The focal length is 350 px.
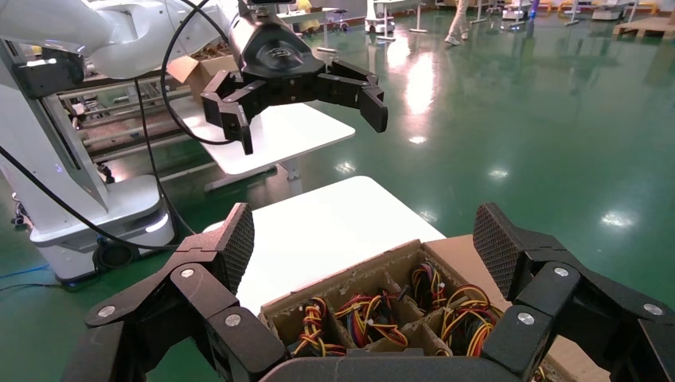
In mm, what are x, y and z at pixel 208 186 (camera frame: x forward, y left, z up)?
(2256, 853, 53)

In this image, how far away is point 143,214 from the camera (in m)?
1.706

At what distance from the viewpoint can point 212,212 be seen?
208.9 centimetres

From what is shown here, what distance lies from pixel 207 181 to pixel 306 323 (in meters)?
2.171

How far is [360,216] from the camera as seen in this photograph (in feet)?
3.249

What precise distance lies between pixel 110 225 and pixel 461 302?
1.733 metres

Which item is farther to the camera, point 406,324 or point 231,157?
point 231,157

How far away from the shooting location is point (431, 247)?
51.0 cm

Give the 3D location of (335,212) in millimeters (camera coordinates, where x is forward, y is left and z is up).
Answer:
(1015, 13, -50)

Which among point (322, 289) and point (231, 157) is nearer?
point (322, 289)

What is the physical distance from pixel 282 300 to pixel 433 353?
19.4 centimetres

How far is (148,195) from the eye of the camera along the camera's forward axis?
180.3 centimetres

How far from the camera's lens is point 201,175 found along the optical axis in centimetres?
241.2

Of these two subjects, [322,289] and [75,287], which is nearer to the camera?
[322,289]

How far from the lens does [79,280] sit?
166.1 centimetres

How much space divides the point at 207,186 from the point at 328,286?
6.531ft

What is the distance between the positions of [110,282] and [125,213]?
33.2cm

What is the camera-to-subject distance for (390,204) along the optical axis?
1.037 meters

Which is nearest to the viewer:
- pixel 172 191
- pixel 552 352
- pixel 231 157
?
pixel 552 352

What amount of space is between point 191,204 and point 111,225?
0.547 meters

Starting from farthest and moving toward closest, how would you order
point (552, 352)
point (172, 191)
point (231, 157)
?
1. point (172, 191)
2. point (231, 157)
3. point (552, 352)

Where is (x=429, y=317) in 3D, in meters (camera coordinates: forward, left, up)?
(0.419, -0.108, -0.149)

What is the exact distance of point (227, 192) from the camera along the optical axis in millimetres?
2261
